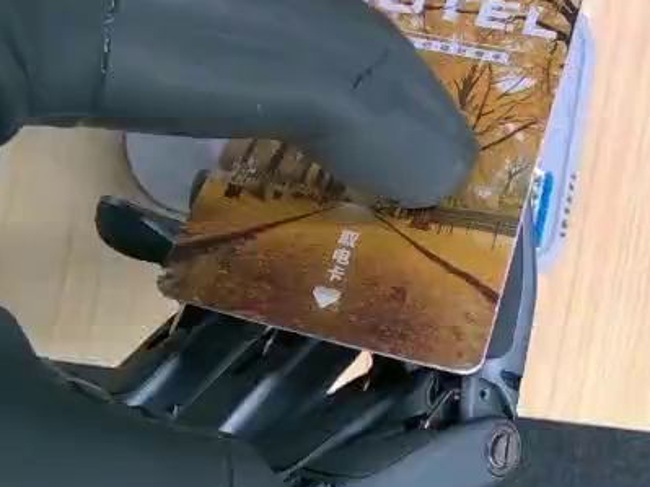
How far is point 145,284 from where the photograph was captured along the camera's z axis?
0.744 ft

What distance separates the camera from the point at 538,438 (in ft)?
3.599

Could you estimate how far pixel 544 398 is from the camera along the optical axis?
24.4 centimetres

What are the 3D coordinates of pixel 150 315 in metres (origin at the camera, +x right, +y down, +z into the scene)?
(-0.052, 0.022, 0.228)

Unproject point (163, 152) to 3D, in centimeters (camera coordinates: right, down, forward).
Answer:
(-4.5, -2.6, 21.7)

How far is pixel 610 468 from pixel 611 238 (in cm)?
103.9

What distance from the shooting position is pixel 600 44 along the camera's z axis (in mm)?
246

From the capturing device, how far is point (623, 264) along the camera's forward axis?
252mm

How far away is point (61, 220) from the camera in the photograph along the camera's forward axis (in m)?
0.221

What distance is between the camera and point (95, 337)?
8.86 inches

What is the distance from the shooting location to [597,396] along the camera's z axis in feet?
0.819

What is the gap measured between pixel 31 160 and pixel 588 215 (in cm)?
18.1

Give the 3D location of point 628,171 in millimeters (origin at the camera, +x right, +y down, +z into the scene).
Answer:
(113, -27, 251)

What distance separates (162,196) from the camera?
8.65 inches
